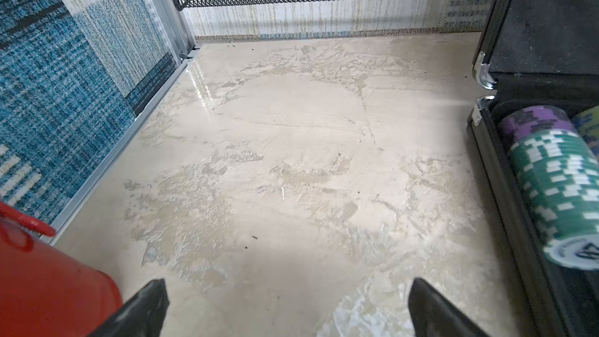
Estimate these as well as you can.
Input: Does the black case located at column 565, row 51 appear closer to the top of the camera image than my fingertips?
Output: Yes.
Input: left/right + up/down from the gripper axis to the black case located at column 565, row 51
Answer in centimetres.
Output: Right: 21.7 centimeters, up: 6.4 centimeters.
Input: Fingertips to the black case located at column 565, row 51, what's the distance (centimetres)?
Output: 26.6 centimeters.
